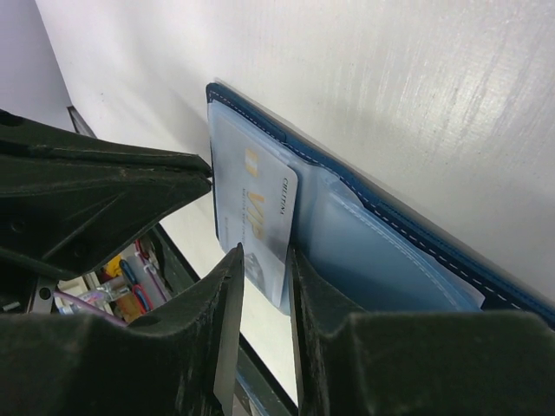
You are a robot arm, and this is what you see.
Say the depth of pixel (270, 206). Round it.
About 14 centimeters.
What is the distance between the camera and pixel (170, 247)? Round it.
About 39 centimeters.
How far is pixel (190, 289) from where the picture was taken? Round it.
About 10 centimeters.
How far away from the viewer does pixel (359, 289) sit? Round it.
About 12 centimeters.
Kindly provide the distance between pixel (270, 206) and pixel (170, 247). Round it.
About 27 centimeters.
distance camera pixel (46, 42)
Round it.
About 54 centimeters.
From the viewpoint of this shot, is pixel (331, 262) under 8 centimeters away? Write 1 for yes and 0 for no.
0
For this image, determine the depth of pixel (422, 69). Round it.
About 8 centimeters.
